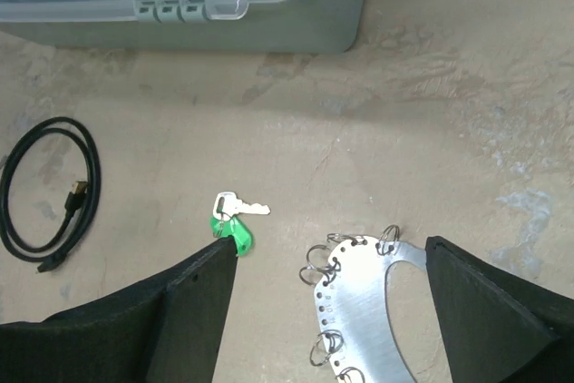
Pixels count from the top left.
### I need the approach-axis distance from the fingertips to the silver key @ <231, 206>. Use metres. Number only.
0.123

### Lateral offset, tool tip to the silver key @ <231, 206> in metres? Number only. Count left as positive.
0.086

